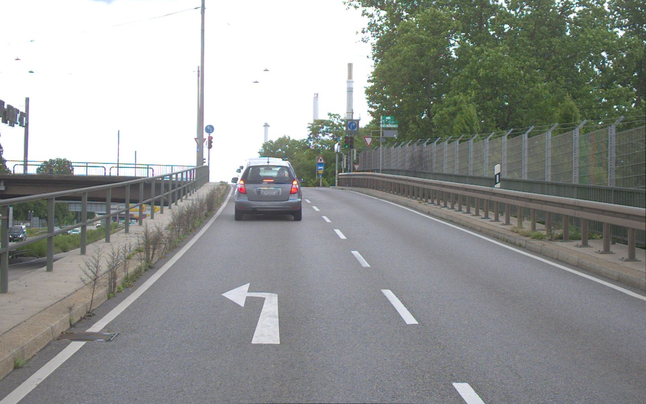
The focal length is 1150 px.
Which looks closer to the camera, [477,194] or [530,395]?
[530,395]

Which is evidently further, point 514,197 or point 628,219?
point 514,197

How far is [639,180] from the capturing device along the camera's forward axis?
20292 millimetres

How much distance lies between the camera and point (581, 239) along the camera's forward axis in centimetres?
2137

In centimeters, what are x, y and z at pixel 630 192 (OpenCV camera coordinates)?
(534, -9, 1988)

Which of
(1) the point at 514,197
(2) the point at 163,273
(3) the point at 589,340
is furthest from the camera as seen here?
(1) the point at 514,197

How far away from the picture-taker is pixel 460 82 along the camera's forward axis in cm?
5959

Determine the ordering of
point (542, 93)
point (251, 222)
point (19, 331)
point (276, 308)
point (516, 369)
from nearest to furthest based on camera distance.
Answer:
point (516, 369) → point (19, 331) → point (276, 308) → point (251, 222) → point (542, 93)

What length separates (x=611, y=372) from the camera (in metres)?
8.98

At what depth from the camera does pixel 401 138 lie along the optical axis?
63.6 meters

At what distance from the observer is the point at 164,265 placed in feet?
56.6

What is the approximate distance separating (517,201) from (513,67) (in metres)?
31.4

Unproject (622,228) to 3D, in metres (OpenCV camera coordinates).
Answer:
(5.25, 0.53, 20.06)

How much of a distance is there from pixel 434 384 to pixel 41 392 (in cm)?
283

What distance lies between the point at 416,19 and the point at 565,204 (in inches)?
1987

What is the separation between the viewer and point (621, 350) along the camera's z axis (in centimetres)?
1011

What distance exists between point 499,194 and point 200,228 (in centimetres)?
788

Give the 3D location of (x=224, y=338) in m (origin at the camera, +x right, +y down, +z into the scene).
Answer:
(-0.89, 1.29, 10.67)

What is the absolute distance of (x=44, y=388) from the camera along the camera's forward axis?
8.23m

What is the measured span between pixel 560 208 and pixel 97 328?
41.6 feet

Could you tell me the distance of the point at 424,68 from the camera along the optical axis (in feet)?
197

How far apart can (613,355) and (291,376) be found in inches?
116

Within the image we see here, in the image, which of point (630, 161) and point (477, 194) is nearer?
point (630, 161)
